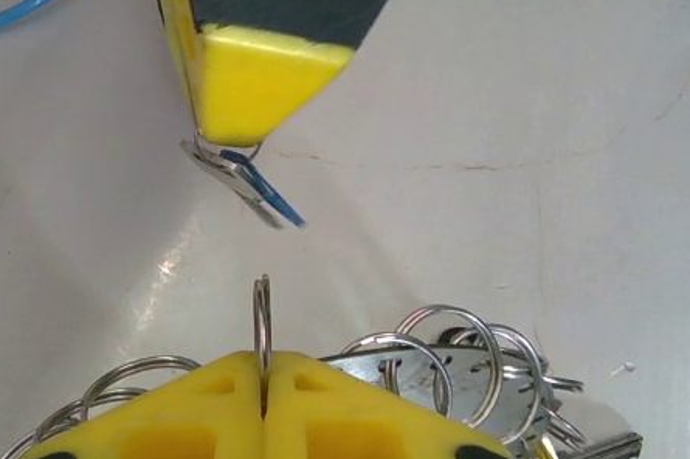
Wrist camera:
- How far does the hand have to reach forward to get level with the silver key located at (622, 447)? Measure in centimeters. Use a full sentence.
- The forward distance from the fingertips along the tool axis to the silver key located at (622, 447) is 6.9 centimetres.
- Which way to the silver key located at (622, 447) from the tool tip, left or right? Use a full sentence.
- To bring the tool in line with the silver key located at (622, 447), nudge it right.
